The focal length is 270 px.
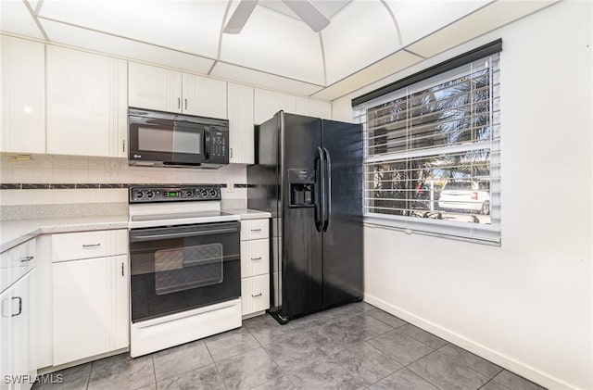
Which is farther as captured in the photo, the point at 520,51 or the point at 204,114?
the point at 204,114

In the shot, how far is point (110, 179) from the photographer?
2324 millimetres

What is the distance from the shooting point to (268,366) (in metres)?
1.78

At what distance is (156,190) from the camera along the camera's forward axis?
2.38 meters

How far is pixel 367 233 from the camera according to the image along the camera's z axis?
9.18 feet

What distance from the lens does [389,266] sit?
2.57 meters

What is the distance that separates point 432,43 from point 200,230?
7.24 feet

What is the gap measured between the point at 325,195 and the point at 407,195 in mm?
731

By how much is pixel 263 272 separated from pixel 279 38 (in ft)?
6.86

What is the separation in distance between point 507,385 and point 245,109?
113 inches

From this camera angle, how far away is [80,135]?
199cm

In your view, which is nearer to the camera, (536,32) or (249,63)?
(536,32)

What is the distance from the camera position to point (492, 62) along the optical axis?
1.83m

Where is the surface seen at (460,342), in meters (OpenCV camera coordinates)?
(1.21, 1.09, 1.98)

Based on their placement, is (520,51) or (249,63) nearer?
(520,51)

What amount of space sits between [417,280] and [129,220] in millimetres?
2374

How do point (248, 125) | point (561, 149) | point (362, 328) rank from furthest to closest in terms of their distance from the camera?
point (248, 125) → point (362, 328) → point (561, 149)

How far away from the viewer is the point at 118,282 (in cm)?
185

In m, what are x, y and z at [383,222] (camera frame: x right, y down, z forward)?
(0.85, 0.27, 2.64)

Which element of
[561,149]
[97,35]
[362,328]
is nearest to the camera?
[561,149]

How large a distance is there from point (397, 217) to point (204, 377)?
1.97m

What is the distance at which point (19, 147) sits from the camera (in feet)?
5.94

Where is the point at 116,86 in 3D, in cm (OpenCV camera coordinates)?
(-141, -85, 210)
